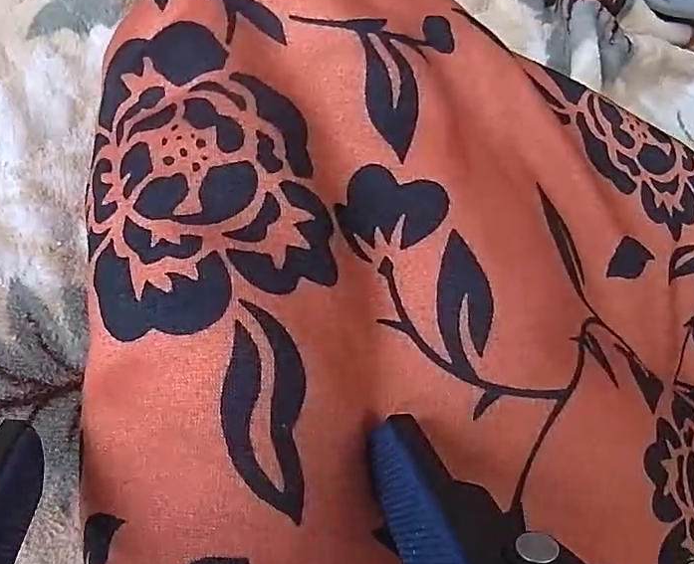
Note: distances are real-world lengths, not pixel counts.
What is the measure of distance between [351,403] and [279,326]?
2.0cm

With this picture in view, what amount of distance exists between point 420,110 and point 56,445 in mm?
133

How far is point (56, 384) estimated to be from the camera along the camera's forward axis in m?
0.166

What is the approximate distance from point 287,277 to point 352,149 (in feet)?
0.121

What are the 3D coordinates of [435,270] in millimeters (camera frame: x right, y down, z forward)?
(19, -2, 132)

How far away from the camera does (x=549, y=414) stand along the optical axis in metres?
0.128

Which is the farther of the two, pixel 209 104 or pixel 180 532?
pixel 209 104

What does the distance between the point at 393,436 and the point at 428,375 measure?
0.066ft

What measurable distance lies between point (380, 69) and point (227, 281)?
2.51 inches

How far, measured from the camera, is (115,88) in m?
0.135

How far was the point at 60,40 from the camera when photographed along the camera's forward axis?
209 mm

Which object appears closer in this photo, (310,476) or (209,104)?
(310,476)

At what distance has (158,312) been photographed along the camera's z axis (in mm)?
112

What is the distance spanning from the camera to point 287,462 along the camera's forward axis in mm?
106

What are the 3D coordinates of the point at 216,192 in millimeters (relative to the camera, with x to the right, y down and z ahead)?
(-26, -18, 121)

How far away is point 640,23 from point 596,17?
70 mm

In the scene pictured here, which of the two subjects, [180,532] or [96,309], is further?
[96,309]

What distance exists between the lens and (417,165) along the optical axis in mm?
137

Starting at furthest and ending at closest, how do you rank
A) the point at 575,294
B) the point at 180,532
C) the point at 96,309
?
the point at 575,294 → the point at 96,309 → the point at 180,532

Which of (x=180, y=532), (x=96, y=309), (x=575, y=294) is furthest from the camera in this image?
(x=575, y=294)

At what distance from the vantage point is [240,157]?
0.409 feet

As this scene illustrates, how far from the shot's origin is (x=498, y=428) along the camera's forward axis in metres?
0.125

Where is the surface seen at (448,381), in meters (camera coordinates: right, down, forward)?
(0.021, 0.020, 0.126)
